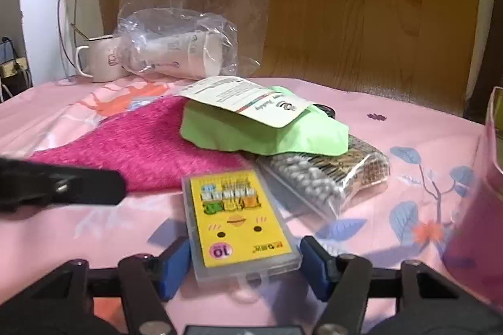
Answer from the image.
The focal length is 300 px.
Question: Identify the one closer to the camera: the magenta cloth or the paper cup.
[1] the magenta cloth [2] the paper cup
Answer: [1] the magenta cloth

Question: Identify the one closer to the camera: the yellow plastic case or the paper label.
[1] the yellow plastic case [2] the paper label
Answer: [1] the yellow plastic case

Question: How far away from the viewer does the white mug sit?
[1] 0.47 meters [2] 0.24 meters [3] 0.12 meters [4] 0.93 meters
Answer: [1] 0.47 meters

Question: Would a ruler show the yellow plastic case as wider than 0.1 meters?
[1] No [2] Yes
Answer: [1] No

